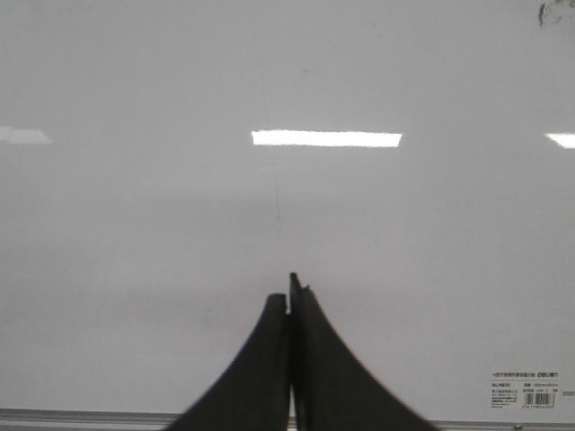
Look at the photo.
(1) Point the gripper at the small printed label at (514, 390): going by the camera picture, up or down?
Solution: down
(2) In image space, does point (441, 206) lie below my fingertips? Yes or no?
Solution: No
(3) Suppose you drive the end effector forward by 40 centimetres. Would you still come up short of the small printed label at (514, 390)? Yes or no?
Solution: No
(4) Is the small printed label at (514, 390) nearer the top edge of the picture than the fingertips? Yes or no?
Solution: No
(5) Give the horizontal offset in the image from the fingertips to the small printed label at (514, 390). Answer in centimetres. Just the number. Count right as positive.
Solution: 16.3
